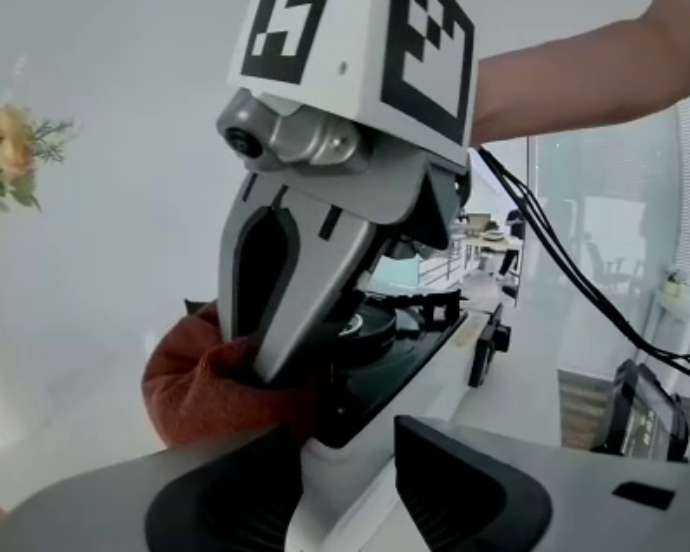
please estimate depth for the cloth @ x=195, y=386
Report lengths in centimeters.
roughly 11.5 centimeters
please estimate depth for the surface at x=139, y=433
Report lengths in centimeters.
roughly 18.4 centimeters
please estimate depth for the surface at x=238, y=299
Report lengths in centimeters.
roughly 13.8 centimeters
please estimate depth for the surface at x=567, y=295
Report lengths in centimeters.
roughly 157.2 centimeters
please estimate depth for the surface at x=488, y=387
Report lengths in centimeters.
roughly 23.1 centimeters
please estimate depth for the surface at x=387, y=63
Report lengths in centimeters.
roughly 7.0 centimeters
